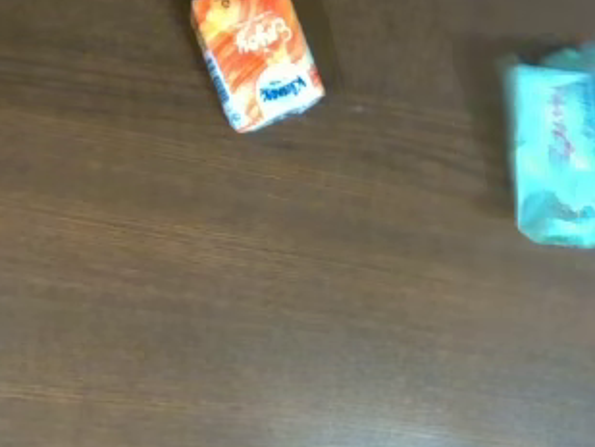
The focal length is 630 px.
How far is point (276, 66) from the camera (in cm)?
34.7
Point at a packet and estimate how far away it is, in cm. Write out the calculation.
Position in the image: (567, 135)
Edges: (556, 52), (580, 247)
Size in the image = √((580 - 556)² + (247 - 52)²) = 196 px
Physical size ≈ 12.3 cm
Distance = focal length · physical size / size in the image = 630 · 12.3 / 196 = 39.5 cm
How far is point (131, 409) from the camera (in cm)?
38.6
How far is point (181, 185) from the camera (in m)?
0.373
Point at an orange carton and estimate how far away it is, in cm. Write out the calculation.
Position in the image: (247, 26)
Edges: (208, 68), (304, 33)
Size in the image = √((304 - 208)² + (68 - 33)²) = 102 px
Physical size ≈ 5.6 cm
Distance = focal length · physical size / size in the image = 630 · 5.6 / 102 = 34.6 cm
